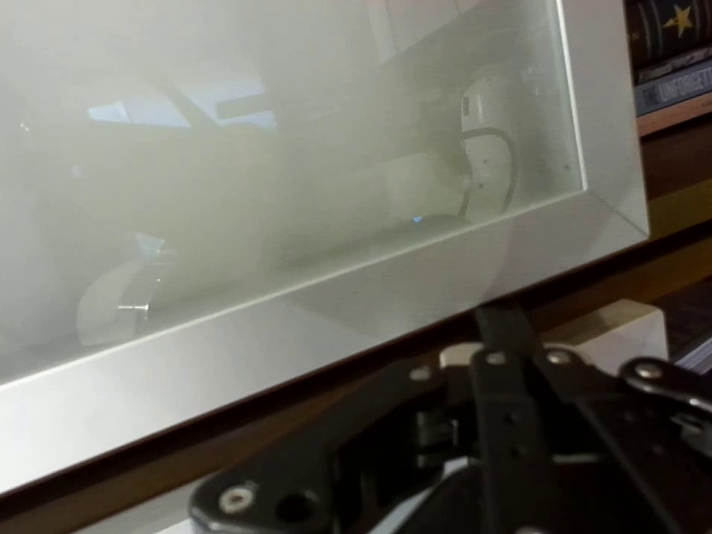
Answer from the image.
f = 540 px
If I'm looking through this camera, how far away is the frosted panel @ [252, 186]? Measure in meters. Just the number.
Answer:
0.151
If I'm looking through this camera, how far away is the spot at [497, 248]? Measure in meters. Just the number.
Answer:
0.156
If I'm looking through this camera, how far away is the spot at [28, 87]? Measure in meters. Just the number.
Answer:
0.135
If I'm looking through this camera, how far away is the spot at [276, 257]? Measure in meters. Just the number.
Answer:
0.154
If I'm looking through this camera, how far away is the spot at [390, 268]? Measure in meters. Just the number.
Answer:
0.146
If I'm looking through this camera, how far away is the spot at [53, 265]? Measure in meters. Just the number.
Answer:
0.140
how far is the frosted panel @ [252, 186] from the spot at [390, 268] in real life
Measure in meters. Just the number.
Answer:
0.044
